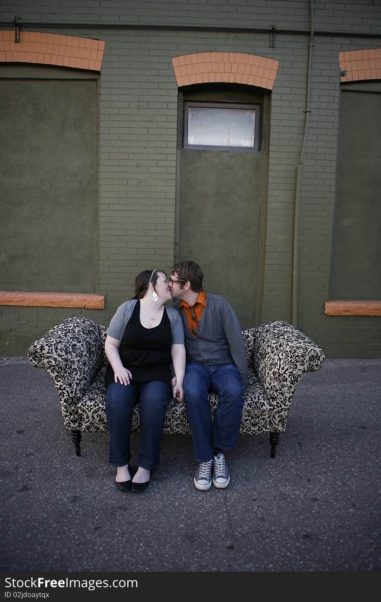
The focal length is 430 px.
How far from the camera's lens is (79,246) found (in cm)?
566

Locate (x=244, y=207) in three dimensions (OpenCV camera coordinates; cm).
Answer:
(73, -126, 571)

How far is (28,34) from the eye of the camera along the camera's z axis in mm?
5188

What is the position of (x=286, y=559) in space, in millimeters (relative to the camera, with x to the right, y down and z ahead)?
(505, 1354, 2236)

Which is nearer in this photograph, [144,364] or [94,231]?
[144,364]

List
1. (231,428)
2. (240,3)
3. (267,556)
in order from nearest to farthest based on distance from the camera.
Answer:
(267,556), (231,428), (240,3)

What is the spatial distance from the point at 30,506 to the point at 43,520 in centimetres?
18

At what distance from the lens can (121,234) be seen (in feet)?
17.9

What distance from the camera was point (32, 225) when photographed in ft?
18.5

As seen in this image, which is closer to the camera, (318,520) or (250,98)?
(318,520)

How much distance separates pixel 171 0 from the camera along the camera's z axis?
5160 millimetres

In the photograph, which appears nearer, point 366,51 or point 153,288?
point 153,288

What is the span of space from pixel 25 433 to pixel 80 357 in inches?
41.7

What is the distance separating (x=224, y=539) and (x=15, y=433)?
6.90 feet

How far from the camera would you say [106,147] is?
5.35 meters

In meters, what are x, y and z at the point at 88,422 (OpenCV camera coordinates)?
(-0.71, 0.85, 3.00)

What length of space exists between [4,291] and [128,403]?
3.61 metres

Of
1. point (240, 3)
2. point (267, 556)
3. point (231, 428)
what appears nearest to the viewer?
point (267, 556)

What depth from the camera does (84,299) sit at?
5578 mm

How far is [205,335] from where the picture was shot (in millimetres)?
3305

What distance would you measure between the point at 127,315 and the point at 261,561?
1.76 m

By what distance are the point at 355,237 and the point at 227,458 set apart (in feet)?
12.3

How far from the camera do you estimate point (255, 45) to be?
5270 millimetres
